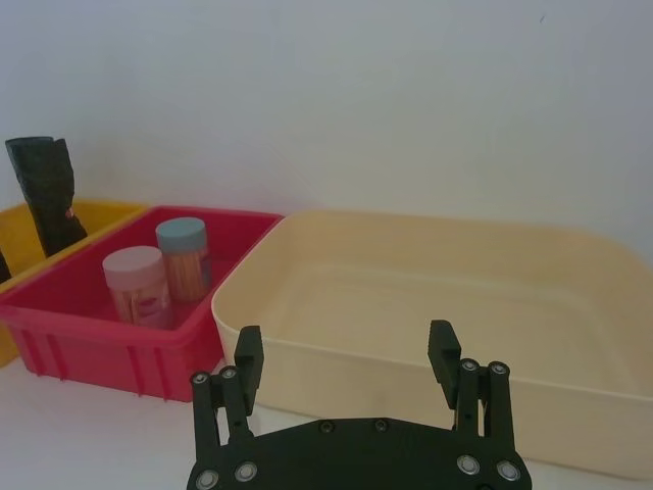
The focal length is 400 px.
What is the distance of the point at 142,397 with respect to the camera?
0.322 m

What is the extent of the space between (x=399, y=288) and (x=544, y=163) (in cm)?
19.8

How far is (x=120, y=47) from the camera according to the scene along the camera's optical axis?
0.469 m

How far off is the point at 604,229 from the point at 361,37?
32.2 centimetres

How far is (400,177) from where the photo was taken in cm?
45.9

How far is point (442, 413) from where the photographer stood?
0.823ft

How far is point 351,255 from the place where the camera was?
48.3cm

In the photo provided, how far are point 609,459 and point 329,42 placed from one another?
419 mm

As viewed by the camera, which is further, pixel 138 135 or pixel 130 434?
pixel 138 135

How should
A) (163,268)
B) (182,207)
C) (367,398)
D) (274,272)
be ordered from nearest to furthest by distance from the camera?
(367,398)
(163,268)
(274,272)
(182,207)

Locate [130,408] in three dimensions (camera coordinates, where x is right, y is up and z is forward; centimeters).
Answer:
(-15.7, -13.0, 31.4)

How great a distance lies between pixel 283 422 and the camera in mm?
293

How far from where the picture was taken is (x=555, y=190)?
417 millimetres

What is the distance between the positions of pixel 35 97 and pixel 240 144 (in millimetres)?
291

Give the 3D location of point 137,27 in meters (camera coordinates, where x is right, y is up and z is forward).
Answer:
(-0.218, 0.248, 0.452)

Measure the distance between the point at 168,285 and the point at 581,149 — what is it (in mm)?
434

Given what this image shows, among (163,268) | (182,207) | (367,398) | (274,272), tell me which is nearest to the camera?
(367,398)

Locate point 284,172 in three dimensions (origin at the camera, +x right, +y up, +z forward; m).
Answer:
(-0.055, 0.090, 0.496)

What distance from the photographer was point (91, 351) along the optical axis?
307 millimetres

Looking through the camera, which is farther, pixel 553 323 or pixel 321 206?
pixel 321 206

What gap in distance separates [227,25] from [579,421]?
0.469 metres

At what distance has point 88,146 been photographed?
544 mm

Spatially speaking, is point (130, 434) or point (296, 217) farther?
point (296, 217)
